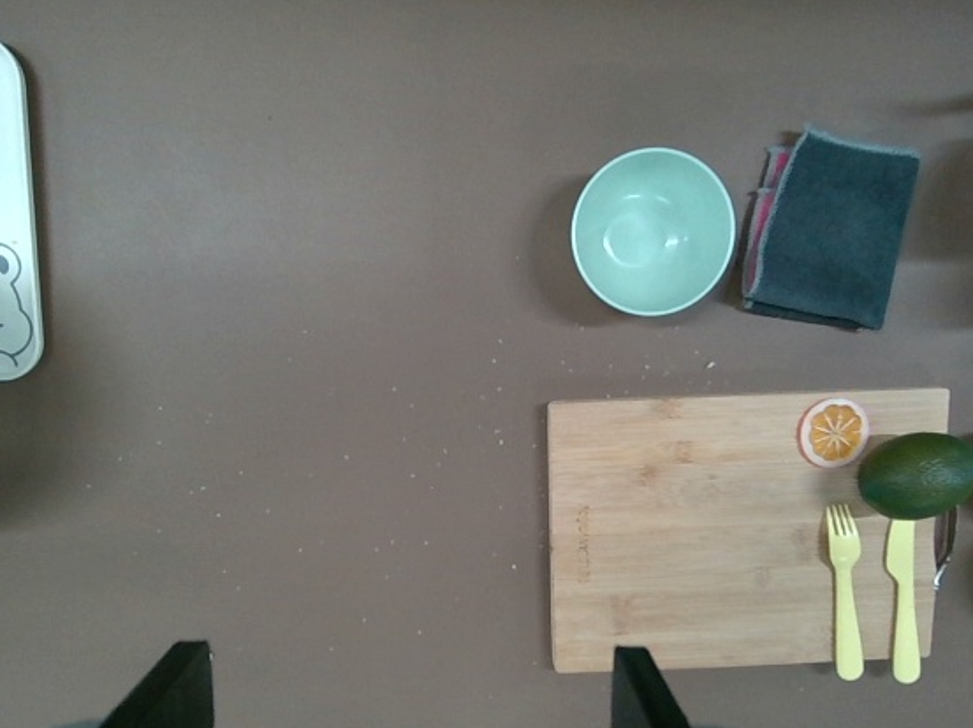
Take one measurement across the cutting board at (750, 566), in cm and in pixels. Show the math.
True size ≈ 23.7 cm
Edges: (745, 396), (754, 665)
Size in the image = √((754 - 745)² + (665 - 396)²) = 269 px
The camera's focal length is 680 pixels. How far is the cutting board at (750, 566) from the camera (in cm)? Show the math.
Depth = focal length · true size / size in the image = 680 · 23.7 / 269 = 59.9 cm
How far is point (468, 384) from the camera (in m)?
0.570
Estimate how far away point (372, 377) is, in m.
0.569
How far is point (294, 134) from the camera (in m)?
0.541
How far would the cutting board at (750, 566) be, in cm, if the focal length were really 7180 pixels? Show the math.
Depth = focal length · true size / size in the image = 7180 · 23.7 / 269 = 632.6 cm
